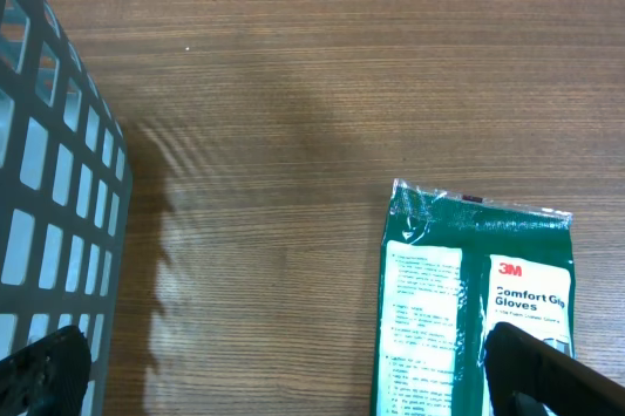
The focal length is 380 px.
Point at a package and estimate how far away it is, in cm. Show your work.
Position in the image: (476, 273)
Edges: (379, 299), (573, 311)
Size in the image = sqrt((573 - 379)**2 + (311 - 299)**2) = 194 px
Actual size ~ 13.1 cm
Depth = focal length * actual size / size in the image = 380 * 13.1 / 194 = 25.7 cm
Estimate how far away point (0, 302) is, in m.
0.133
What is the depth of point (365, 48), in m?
0.326
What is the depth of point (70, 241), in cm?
18.3
